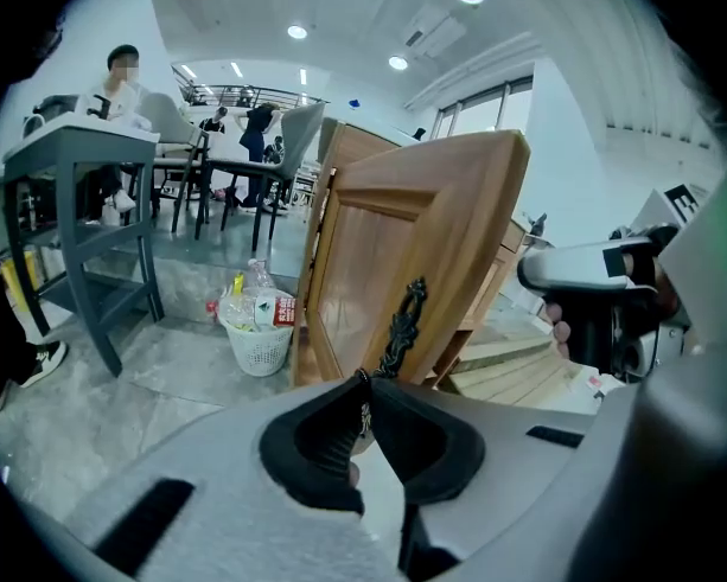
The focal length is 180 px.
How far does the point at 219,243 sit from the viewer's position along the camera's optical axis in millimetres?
778

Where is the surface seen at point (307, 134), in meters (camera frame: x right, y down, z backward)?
(-0.277, -0.781, -0.701)

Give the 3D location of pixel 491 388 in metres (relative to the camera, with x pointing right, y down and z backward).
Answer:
(0.608, 0.465, -0.687)

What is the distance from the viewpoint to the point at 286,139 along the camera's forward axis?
586mm

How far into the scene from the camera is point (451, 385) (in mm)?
698

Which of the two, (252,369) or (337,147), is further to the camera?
(252,369)

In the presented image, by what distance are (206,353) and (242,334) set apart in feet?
1.085

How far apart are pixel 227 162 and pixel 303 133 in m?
0.367

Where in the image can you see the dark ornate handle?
(402,327)

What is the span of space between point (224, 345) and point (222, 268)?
1.054ft

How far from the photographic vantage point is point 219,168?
0.599 m

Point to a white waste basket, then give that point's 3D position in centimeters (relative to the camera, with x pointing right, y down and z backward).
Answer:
[257,340], at (-31.4, 14.9, -47.9)

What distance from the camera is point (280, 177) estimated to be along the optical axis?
2.577 feet

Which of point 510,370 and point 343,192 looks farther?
point 510,370

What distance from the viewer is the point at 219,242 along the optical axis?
0.789 m

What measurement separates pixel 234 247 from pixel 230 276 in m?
0.283

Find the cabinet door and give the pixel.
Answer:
(381, 238)

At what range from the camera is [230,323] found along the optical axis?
1.408ft

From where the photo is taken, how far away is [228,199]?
89.5 centimetres
